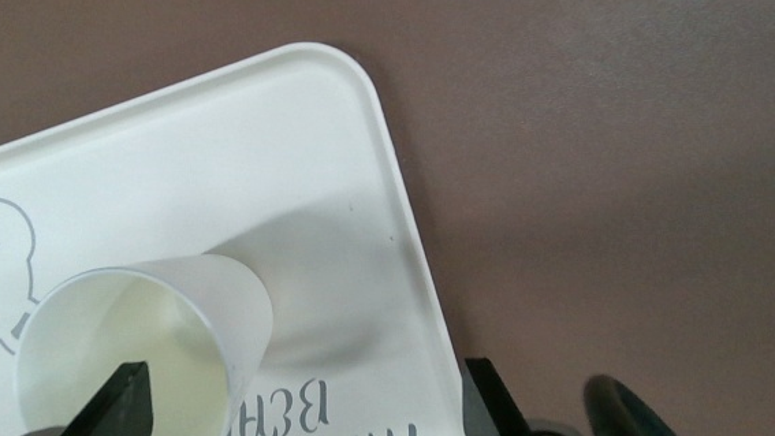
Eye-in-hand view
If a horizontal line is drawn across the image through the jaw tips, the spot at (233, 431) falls below it.
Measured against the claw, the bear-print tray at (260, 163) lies left.
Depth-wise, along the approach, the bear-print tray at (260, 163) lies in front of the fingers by 8.4 cm.
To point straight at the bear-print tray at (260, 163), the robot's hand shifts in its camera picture up.
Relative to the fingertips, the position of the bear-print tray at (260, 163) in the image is higher.
